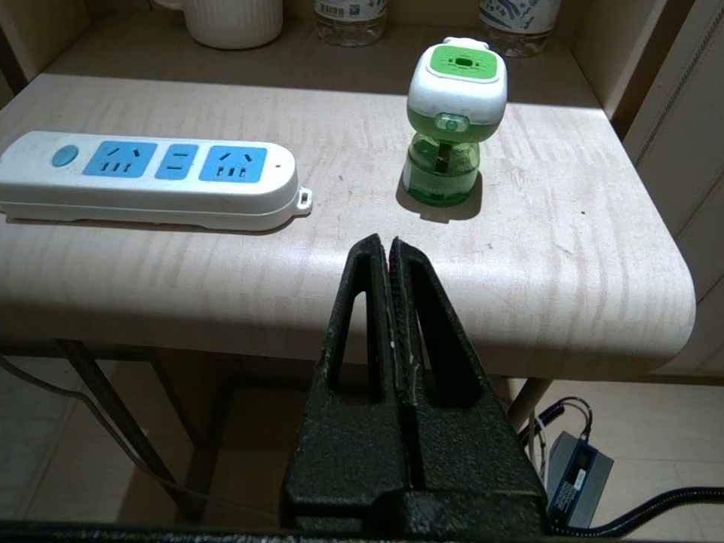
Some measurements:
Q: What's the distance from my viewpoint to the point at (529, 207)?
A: ~317 mm
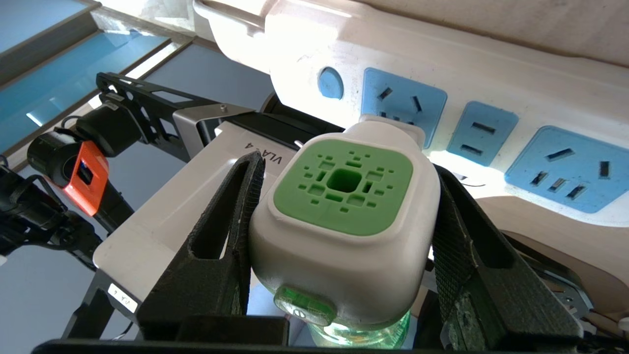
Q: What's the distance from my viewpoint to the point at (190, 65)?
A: ~1494 mm
